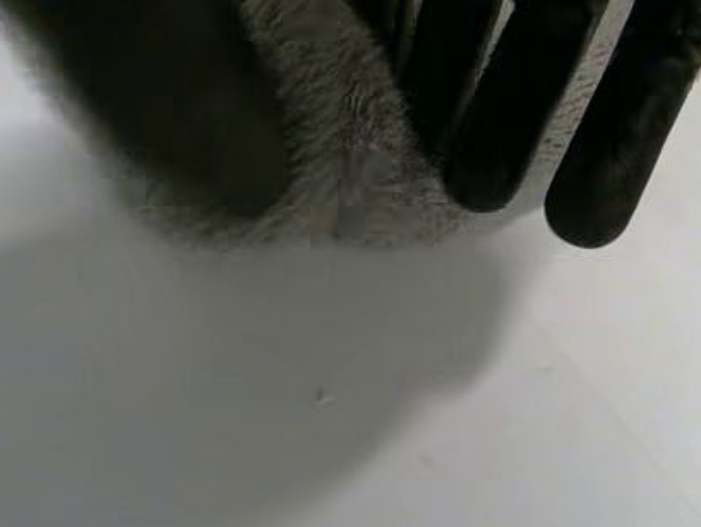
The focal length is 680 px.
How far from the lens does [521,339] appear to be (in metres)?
0.22

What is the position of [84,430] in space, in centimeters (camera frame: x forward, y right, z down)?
(15.6, -5.9, 3.7)

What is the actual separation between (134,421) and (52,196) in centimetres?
6.3

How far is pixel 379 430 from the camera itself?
0.18 metres

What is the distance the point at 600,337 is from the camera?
0.761ft

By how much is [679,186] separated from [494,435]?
0.18m

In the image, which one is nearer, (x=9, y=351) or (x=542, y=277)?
(x=9, y=351)

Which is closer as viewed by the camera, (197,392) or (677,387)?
(197,392)

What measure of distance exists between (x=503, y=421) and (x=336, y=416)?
5.3 centimetres

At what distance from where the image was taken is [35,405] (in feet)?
0.51

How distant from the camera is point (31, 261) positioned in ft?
0.56

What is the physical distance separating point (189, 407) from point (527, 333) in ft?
0.36

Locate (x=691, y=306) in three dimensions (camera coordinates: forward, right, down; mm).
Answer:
(262, 136, 17)

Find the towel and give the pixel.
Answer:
[340,112]

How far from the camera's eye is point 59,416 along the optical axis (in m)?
0.16

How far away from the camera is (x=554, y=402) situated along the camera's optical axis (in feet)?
0.69

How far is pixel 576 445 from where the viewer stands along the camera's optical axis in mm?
206
